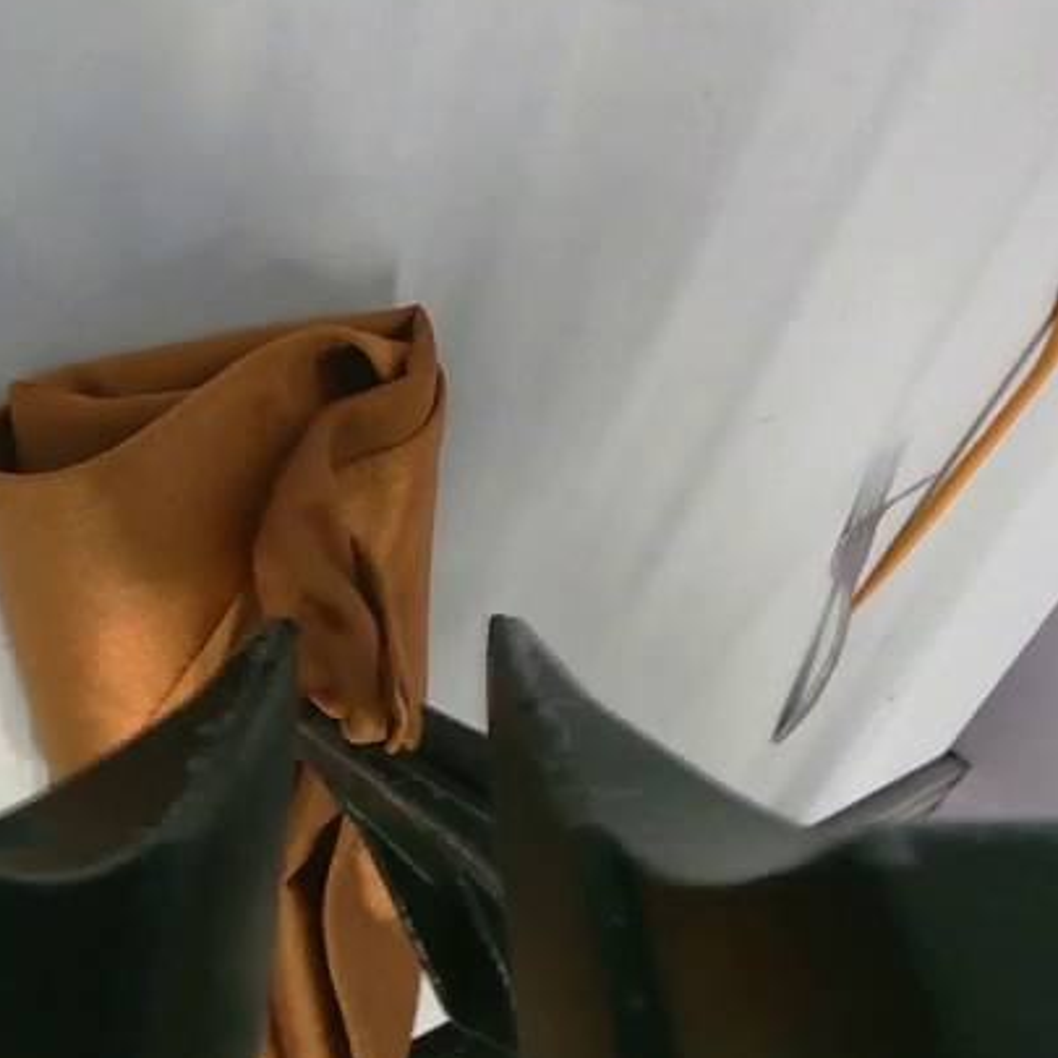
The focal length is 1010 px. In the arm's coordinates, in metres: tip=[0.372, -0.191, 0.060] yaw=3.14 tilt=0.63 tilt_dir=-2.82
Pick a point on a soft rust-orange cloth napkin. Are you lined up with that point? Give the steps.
Soft rust-orange cloth napkin: at (178, 495)
Where the gripper would land, going straight down: (338, 576)
Offset right in the image ≈ -0.018 m
Offset up in the image ≈ 0.016 m
Image right, in the arm's axes = (cos(yaw), sin(yaw)) = (cos(3.14), sin(3.14)) = (-1.000, 0.002)
Image up, in the arm's axes = (-sin(yaw), cos(yaw)) = (-0.002, -1.000)
Move = offset right * image right + offset up * image up = -0.018 * (-1.000, 0.002) + 0.016 * (-0.002, -1.000) = (0.018, -0.016) m
New position = tip + move = (0.372, -0.191) + (0.018, -0.016) = (0.390, -0.207) m
Distance to move = sqrt(0.018^2 + (-0.016)^2) = 0.024 m
Lined up (within 0.02 m)? 0.024 >= 0.02, so no
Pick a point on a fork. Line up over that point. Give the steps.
Fork: at (852, 547)
Where the gripper would land, going straight down: (338, 576)
Offset right in the image ≈ 0.240 m
Offset up in the image ≈ -0.145 m, ignoring height (the point only appears above the landing spot because of the viewpoint)
Image right, in the arm's axes = (cos(yaw), sin(yaw)) = (cos(3.14), sin(3.14)) = (-1.000, 0.002)
Image up, in the arm's axes = (-sin(yaw), cos(yaw)) = (-0.002, -1.000)
Move = offset right * image right + offset up * image up = 0.240 * (-1.000, 0.002) + (-0.145) * (-0.002, -1.000) = (-0.240, 0.145) m
New position = tip + move = (0.372, -0.191) + (-0.240, 0.145) = (0.132, -0.046) m
Distance to move = sqrt((-0.240)^2 + 0.145^2) = 0.280 m
Lined up already (within 0.02 m)? 0.280 >= 0.02, so no
